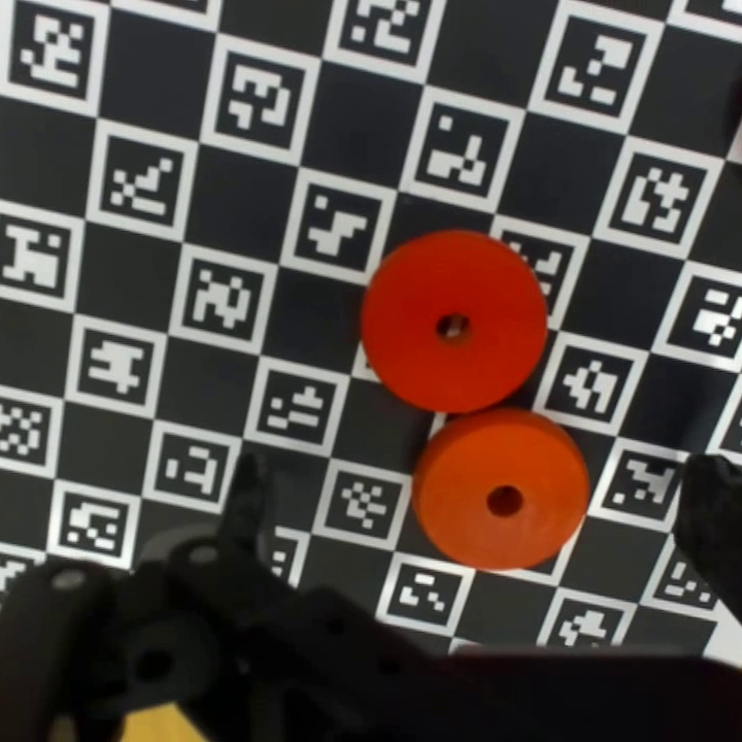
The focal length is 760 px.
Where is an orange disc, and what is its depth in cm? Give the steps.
Pixel: (454, 331)
Edges: (361, 321), (545, 321)
Apparent size = 545 - 361 = 184 px
Physical size ≈ 3.6 cm
Depth = focal length × physical size / apparent size = 760 × 3.6 / 184 = 14.9 cm
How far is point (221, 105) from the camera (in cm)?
14.4
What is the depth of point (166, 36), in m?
0.140
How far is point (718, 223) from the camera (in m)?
0.150
